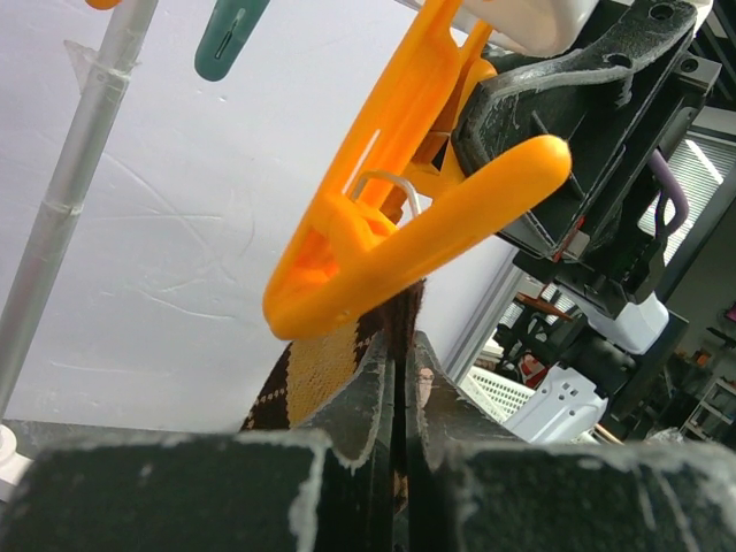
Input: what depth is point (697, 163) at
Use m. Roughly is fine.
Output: It's 3.85 m away.
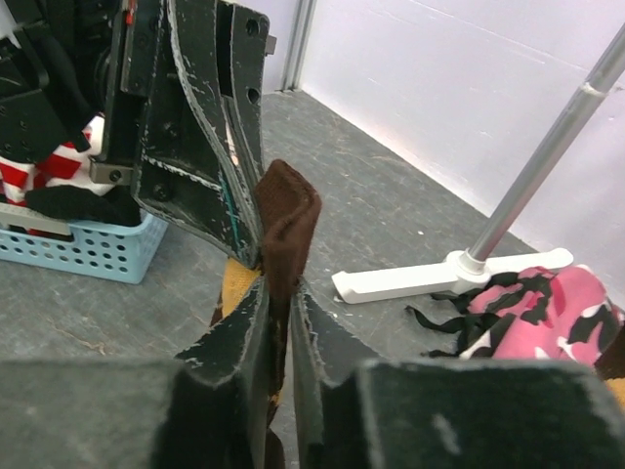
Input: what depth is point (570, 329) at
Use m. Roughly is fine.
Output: It's 0.47 m away.
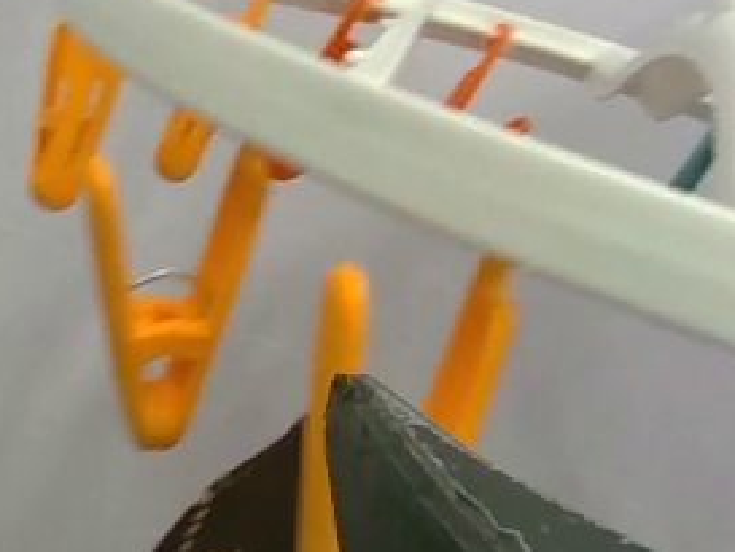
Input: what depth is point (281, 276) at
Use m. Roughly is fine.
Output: It's 0.65 m away.
